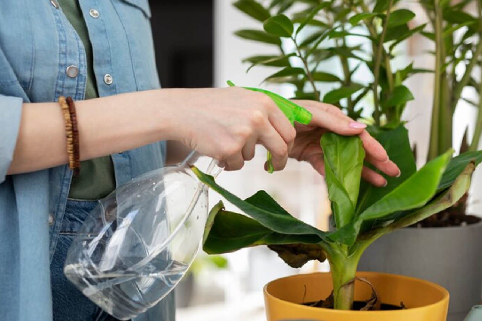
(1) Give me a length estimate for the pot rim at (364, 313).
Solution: 169 millimeters
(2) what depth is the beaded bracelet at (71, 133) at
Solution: 812 millimeters
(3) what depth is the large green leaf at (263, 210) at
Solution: 785 millimeters
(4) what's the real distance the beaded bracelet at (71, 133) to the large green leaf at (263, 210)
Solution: 190 millimeters
